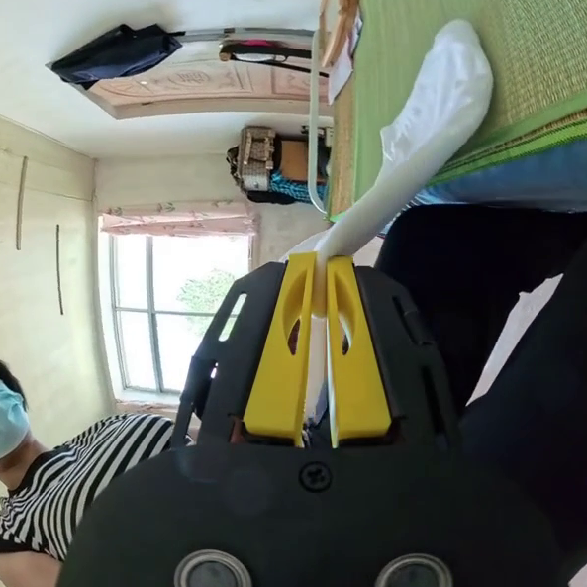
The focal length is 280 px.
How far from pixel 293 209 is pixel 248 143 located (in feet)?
2.90

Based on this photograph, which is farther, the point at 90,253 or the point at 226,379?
the point at 90,253

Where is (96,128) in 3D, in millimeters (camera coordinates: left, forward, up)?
(1800, 1866, 1401)

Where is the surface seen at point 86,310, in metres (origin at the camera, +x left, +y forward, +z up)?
(2.464, 2.839, -0.250)

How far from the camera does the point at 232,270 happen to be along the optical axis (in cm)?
304.2

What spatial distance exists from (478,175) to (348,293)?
264mm

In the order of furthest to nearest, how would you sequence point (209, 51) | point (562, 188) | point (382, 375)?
point (209, 51) → point (562, 188) → point (382, 375)

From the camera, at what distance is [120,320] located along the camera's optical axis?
10.684ft

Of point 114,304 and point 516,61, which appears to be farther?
point 114,304

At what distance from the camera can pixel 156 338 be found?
3.29m

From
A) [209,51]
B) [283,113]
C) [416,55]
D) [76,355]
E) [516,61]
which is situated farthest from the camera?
[76,355]

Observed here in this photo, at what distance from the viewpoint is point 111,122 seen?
5.891 feet

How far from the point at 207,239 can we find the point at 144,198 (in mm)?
874

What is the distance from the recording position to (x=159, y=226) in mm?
2803

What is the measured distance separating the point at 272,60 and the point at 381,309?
1.50 metres

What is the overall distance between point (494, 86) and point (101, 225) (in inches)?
143.24

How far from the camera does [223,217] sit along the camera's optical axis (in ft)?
9.01

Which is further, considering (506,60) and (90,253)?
(90,253)

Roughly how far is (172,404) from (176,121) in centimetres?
311.7

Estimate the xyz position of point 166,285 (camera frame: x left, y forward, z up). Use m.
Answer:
(1.494, 3.122, 0.071)

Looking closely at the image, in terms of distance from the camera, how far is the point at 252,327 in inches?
3.35

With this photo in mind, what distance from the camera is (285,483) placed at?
4.8cm

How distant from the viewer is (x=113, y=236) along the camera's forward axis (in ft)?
9.68
